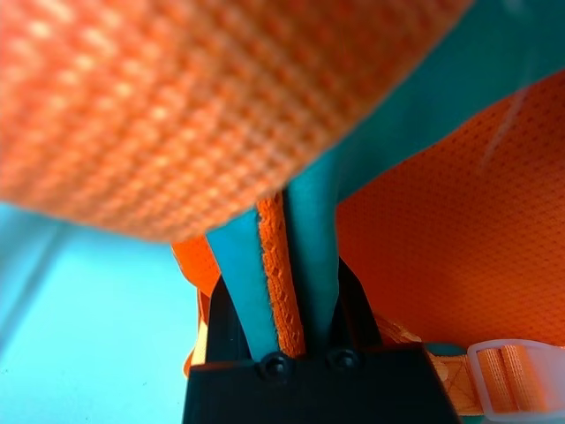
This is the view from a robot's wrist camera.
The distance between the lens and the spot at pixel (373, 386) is 7 centimetres.
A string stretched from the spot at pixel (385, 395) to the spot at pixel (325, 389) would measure 1 centimetre.
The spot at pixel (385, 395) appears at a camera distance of 7 centimetres.
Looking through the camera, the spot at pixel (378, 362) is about 7 centimetres away.
